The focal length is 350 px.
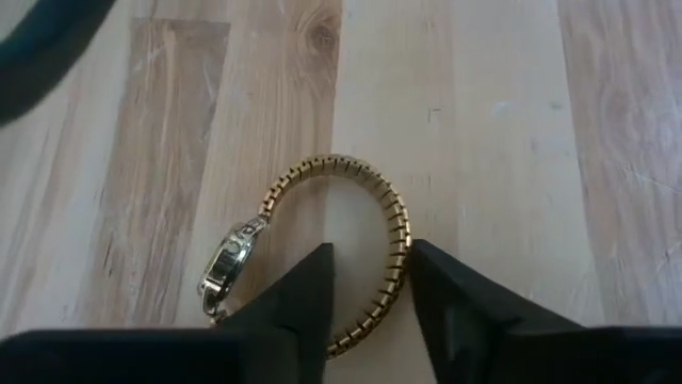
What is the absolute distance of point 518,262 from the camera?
0.109 meters

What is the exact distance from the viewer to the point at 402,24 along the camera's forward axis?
130 millimetres

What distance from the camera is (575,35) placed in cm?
13.1

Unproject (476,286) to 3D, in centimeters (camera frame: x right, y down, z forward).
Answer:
(2.9, 2.0, 7.4)

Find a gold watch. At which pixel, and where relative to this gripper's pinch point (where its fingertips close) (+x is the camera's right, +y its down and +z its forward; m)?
(228, 262), offset (-0.040, -0.001, -0.019)

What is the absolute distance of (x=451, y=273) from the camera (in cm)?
8.0

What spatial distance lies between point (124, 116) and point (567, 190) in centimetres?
15.3

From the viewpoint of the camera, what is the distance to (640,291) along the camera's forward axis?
10.8 centimetres

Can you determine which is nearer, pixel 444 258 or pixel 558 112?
pixel 444 258

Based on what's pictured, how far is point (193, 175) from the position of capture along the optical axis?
113mm

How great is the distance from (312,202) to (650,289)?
0.361 feet

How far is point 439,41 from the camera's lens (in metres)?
0.128

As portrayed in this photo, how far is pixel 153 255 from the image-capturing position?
10.7 cm

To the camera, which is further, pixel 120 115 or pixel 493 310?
pixel 120 115

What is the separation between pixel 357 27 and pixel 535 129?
0.074 meters

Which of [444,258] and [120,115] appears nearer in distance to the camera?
[444,258]

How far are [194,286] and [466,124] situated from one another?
0.341 feet

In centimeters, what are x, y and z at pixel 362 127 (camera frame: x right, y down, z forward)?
(0.7, -2.3, 11.9)
